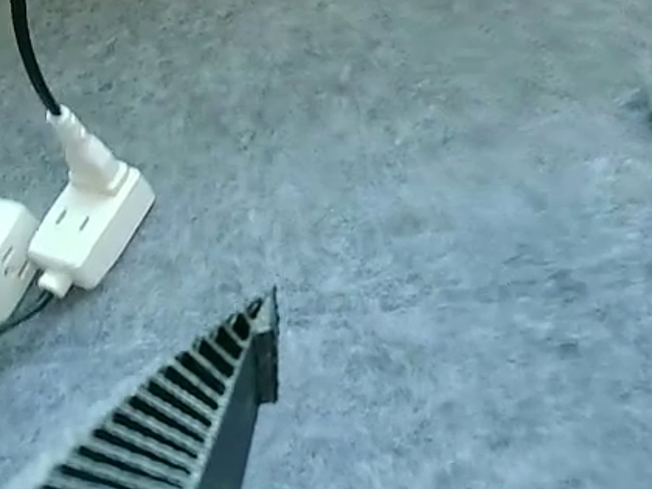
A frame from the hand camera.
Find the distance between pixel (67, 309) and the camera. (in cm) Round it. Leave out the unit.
27
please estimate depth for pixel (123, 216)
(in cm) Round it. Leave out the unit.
27
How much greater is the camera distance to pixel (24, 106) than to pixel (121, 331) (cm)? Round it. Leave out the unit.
8
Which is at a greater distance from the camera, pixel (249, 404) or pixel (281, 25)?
pixel (281, 25)
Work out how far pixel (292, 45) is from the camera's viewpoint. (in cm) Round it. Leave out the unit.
33
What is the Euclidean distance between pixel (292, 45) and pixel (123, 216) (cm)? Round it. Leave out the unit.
12
